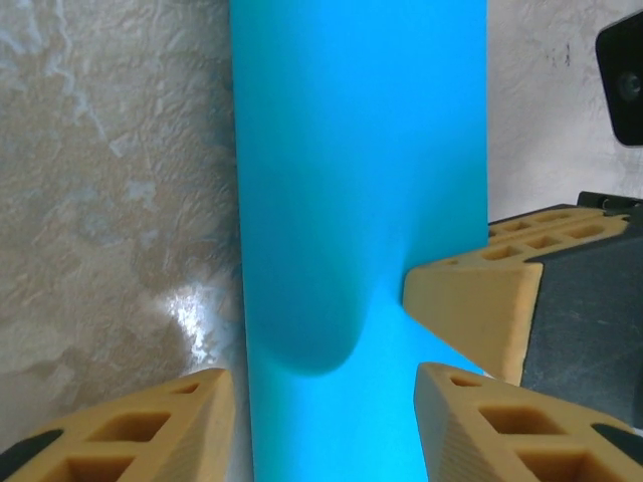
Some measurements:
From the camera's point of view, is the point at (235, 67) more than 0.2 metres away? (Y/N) N.
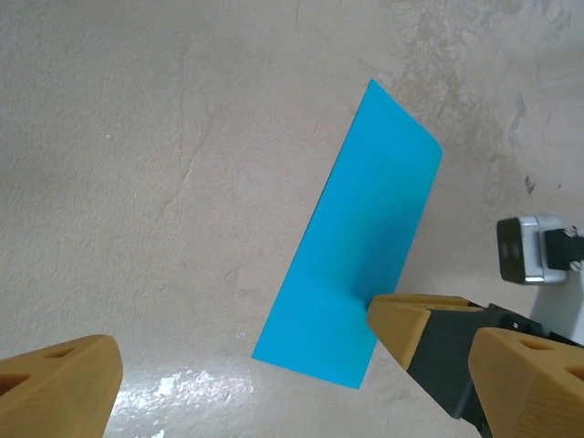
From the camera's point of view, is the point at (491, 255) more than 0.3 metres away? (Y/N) Y.
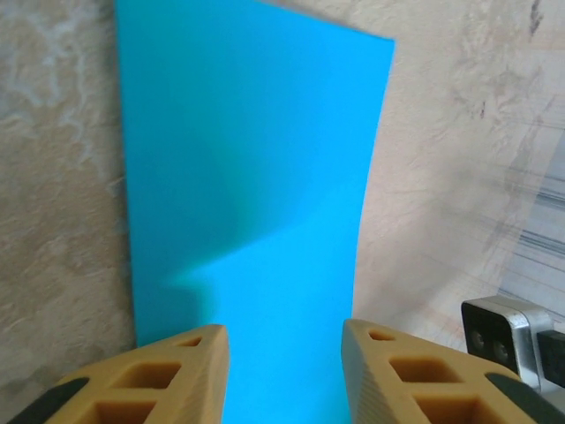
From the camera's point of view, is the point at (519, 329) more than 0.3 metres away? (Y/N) N.
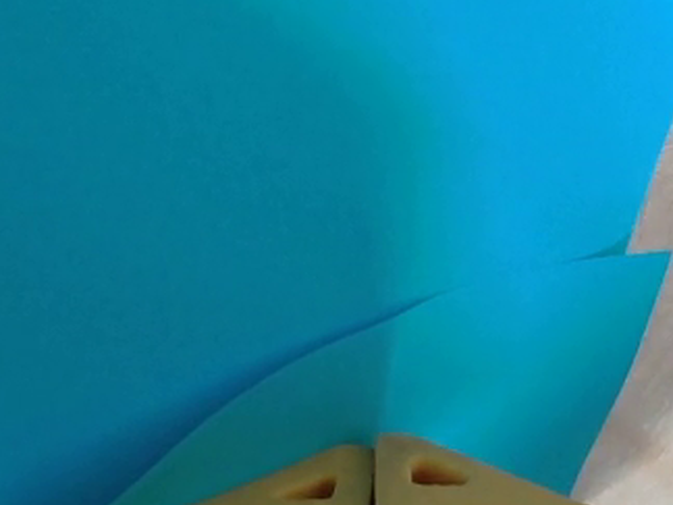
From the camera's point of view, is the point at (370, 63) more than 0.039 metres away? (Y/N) Y.
